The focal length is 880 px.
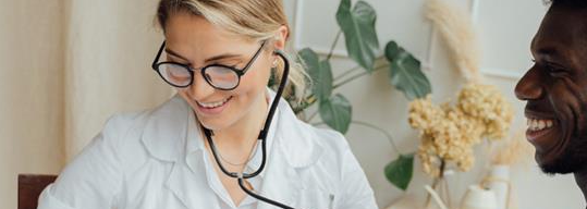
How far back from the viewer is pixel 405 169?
8.30ft

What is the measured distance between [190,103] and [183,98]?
0.28 ft

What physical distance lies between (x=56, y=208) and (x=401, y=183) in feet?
4.32

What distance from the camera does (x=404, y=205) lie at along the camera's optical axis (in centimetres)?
259

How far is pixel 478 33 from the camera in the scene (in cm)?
256

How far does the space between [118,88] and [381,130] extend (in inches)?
33.7

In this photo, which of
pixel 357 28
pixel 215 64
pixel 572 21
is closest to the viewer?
pixel 572 21

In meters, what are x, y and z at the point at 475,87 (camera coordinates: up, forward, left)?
(0.05, 2.38, -0.50)

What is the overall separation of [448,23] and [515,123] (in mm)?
359

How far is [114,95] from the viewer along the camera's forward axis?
2.89 m

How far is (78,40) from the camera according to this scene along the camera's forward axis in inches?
110

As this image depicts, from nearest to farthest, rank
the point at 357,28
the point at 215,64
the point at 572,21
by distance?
1. the point at 572,21
2. the point at 215,64
3. the point at 357,28

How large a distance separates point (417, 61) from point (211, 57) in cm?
128

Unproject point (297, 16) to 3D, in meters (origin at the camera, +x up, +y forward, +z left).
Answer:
(0.27, 2.78, -0.02)

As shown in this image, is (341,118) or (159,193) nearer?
(159,193)

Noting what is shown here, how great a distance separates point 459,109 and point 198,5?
1238 mm

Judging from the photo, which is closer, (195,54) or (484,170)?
(195,54)

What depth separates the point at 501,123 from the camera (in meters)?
2.37

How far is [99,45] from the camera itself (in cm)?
283

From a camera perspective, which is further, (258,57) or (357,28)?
(357,28)

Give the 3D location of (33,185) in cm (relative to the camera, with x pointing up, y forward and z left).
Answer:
(-14, 152, 43)

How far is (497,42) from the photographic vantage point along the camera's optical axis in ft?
8.36

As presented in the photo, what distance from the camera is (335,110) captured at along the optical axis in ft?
8.31
